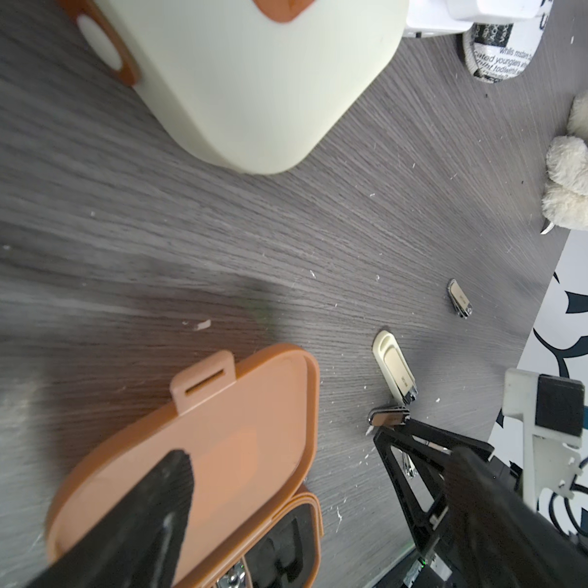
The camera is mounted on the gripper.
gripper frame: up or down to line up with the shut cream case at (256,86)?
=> up
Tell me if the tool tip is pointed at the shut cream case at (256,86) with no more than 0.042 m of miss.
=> no
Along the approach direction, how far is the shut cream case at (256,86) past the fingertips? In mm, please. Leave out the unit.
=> 45
